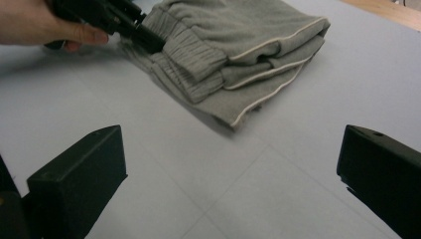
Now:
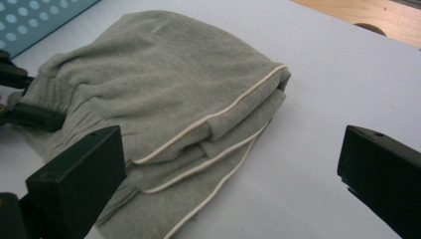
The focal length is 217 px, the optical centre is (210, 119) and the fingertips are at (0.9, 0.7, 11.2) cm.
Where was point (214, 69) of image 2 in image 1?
[274, 22]
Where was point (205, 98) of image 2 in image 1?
[272, 32]
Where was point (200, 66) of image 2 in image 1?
[262, 21]
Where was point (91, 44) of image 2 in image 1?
out of view
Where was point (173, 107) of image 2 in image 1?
[248, 38]
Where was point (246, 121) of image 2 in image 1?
[300, 49]
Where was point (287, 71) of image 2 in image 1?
[328, 21]
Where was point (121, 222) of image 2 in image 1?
[211, 102]
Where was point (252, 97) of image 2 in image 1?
[306, 32]
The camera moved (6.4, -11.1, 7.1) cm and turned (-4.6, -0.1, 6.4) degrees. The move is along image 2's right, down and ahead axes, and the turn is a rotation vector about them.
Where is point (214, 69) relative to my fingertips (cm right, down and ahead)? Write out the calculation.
Same point in image 1: (274, 22)
Lens distortion: small
Without the rotation = (274, 22) rotated by (4.6, 0.1, -6.4) degrees = (264, -7)
Disparity in y = -7 - 69 = -76 px
Pixels from centre = -7 - 119 = -126 px
Depth = (focal length * move down - pixels from centre * move ahead) / disparity = (217 * (-11.1) - (-126) * 7.1) / (-76) = (-2408.7 - (-894.6)) / (-76) = -1514.1 / (-76) = 19.9 cm
Right of the camera = (x - centre x) * depth / focal length = (214 - 210) * 19.9 / 217 = 0.4 cm
Down from the camera = (y - centre y) * depth / focal length = (69 - 119) * 19.9 / 217 = -4.6 cm
Offset = (right, down, depth) - fingertips = (0.4, -4.6, 19.9) - (0.9, 0.7, 11.2) = (-0.5, -5.3, 8.7) cm
Is that point where the fingertips would close? no
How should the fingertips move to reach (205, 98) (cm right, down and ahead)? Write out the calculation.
Same point in image 1: (272, 32)
Lens distortion: small
Without the rotation = (272, 32) rotated by (4.6, 0.1, -6.4) degrees = (263, 4)
Disparity in y = 4 - 98 = -94 px
Pixels from centre = 4 - 119 = -115 px
Depth = (focal length * move down - pixels from centre * move ahead) / disparity = (217 * (-11.1) - (-115) * 7.1) / (-94) = (-2408.7 - (-816.5)) / (-94) = -1592.2 / (-94) = 16.9 cm
Right of the camera = (x - centre x) * depth / focal length = (205 - 210) * 16.9 / 217 = -0.4 cm
Down from the camera = (y - centre y) * depth / focal length = (98 - 119) * 16.9 / 217 = -1.6 cm
Offset = (right, down, depth) - fingertips = (-0.4, -1.6, 16.9) - (0.9, 0.7, 11.2) = (-1.3, -2.3, 5.7) cm
Is that point where the fingertips would close? no
